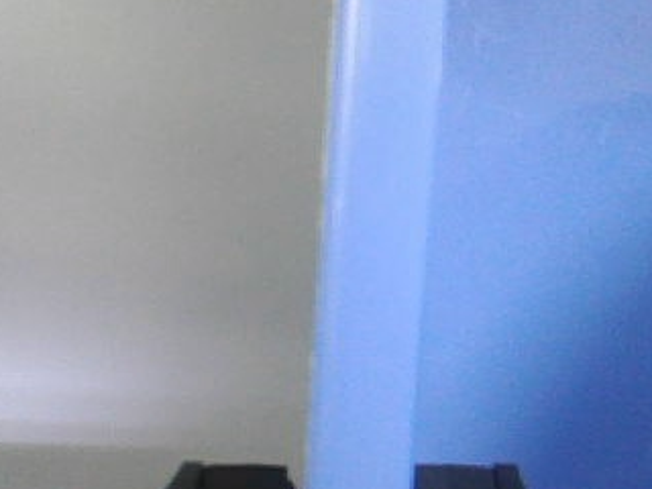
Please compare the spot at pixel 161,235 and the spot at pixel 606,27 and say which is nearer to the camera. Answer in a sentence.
Between the spot at pixel 161,235 and the spot at pixel 606,27, the one more in the foreground is the spot at pixel 606,27.
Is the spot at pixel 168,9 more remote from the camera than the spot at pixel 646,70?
yes
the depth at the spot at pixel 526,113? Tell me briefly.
The spot at pixel 526,113 sits 0.16 m from the camera.
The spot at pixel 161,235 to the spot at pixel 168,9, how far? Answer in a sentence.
distance from the spot at pixel 161,235 to the spot at pixel 168,9 is roughly 0.23 m
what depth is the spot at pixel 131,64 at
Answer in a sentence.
The spot at pixel 131,64 lies at roughly 1.03 m from the camera.
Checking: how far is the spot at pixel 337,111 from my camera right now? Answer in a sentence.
The z-distance from the camera to the spot at pixel 337,111 is 0.12 m.
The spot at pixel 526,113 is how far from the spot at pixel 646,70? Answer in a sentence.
Going straight from the spot at pixel 646,70 to the spot at pixel 526,113 covers 0.02 m.
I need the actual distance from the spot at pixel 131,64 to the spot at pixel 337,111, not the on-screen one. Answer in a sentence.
The segment joining the spot at pixel 131,64 and the spot at pixel 337,111 has a length of 0.95 m.
